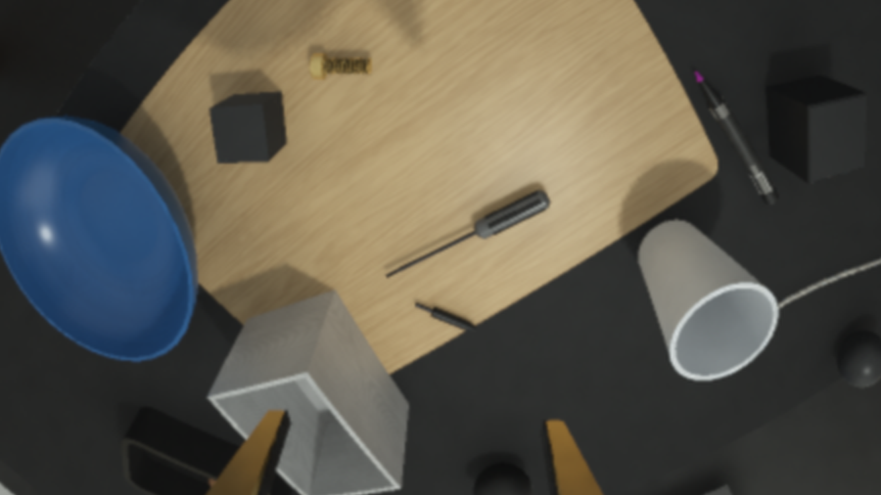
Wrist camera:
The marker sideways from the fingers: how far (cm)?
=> right: 19.6 centimeters
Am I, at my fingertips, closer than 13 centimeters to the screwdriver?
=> no
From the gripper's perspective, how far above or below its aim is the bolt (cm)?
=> up: 7.6 centimeters
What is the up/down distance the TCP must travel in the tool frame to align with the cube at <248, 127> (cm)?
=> up: 4.9 centimeters
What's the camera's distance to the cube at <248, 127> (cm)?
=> 25.2 centimeters
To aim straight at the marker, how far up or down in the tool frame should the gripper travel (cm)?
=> up: 3.6 centimeters
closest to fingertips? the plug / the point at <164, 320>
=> the plug
